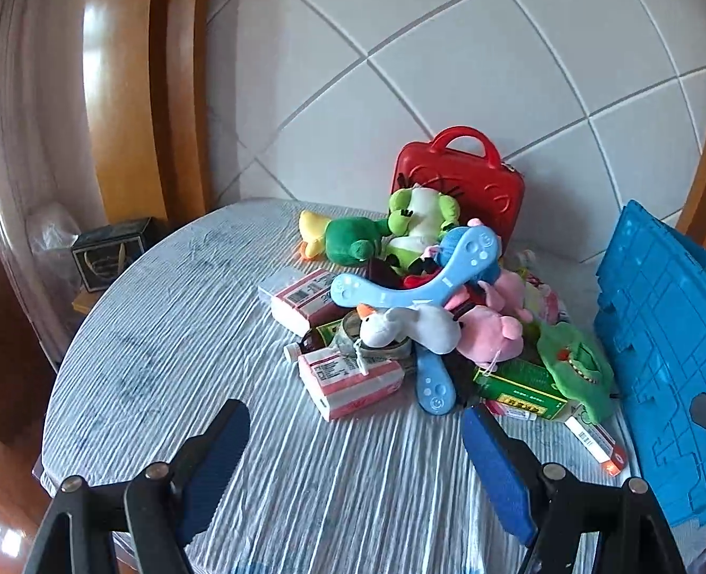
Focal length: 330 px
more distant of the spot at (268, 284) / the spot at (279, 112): The spot at (279, 112)
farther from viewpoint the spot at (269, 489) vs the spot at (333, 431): The spot at (333, 431)
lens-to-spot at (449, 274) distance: 429mm
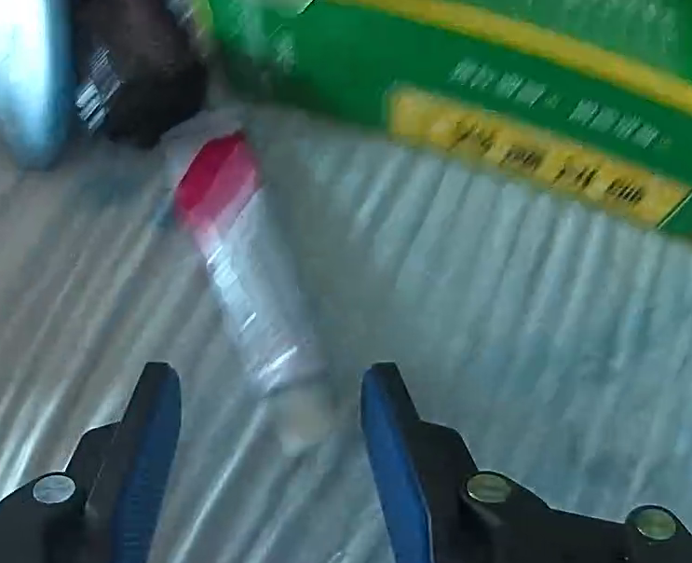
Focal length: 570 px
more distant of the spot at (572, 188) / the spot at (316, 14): The spot at (572, 188)
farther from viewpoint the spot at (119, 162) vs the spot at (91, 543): The spot at (119, 162)
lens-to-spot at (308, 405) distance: 118mm
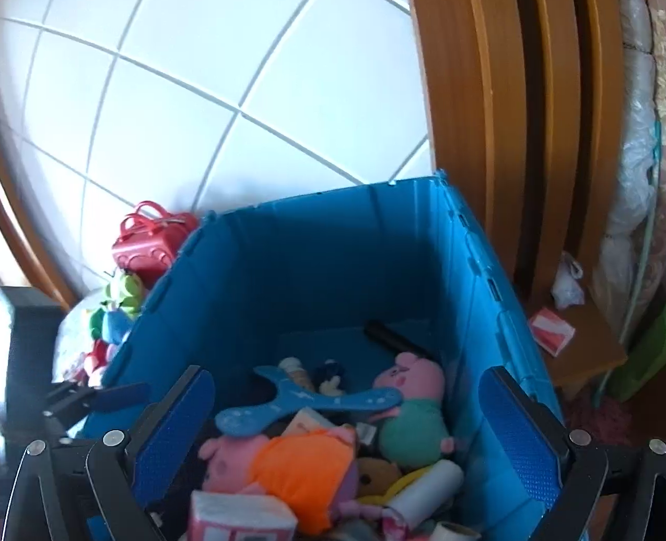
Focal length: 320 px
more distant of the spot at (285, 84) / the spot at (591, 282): The spot at (591, 282)
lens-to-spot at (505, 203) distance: 641mm
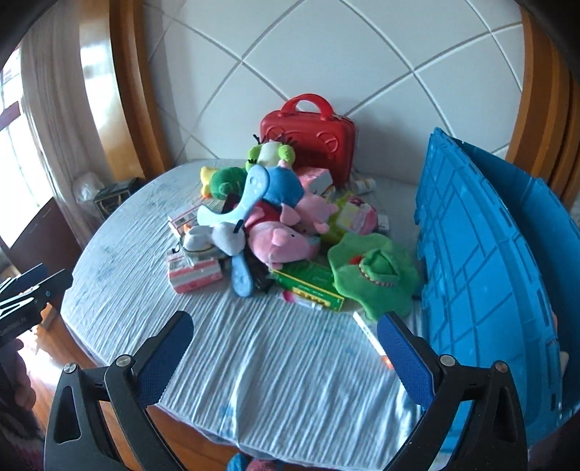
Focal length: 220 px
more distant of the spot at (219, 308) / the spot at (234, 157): The spot at (234, 157)
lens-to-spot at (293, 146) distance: 614mm
